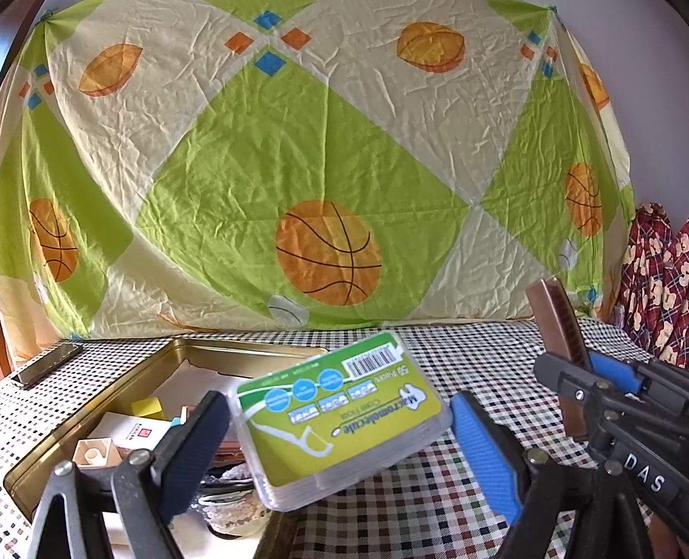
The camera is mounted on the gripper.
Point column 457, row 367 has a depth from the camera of 35.6 centimeters.
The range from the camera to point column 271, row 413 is 9.7 centimeters.
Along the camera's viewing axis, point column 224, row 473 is 14.9 centimeters out.
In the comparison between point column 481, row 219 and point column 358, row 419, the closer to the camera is point column 358, row 419.
